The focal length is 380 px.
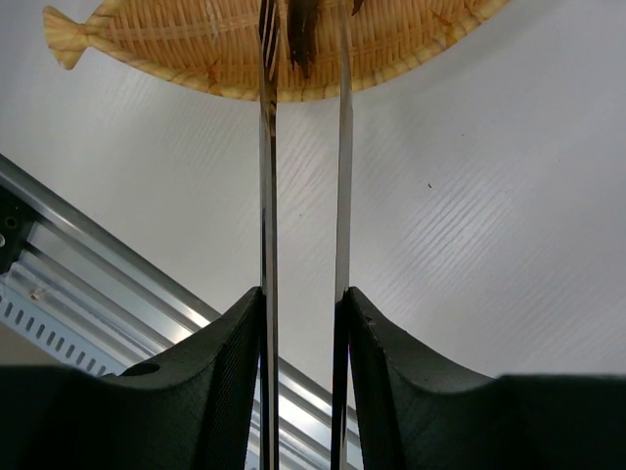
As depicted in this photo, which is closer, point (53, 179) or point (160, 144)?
point (160, 144)

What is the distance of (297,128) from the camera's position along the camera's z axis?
0.255m

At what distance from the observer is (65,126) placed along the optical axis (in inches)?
10.96

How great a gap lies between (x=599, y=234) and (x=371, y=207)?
0.488 feet

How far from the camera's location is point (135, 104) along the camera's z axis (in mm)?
266

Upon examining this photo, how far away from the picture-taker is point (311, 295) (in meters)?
0.289

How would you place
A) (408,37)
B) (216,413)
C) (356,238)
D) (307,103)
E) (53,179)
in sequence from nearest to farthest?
(216,413), (408,37), (307,103), (356,238), (53,179)

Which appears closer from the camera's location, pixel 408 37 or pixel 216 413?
pixel 216 413

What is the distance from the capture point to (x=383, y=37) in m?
0.223

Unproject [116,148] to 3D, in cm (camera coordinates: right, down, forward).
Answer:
(-14.3, -6.5, 27.7)

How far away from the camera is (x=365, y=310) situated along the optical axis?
118 millimetres

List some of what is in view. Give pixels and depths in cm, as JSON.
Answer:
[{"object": "aluminium rail", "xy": [98, 284], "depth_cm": 31.4}, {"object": "orange leaf-shaped tray", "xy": [197, 44], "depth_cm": 22.8}]

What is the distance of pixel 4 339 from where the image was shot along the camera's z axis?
1.137 ft

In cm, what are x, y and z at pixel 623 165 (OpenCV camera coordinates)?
(19.1, -4.4, 23.3)

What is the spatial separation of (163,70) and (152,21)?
0.027 m

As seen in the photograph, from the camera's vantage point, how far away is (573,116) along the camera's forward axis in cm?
22.9

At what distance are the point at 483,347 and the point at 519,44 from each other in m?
0.203

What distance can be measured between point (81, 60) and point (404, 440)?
308 mm
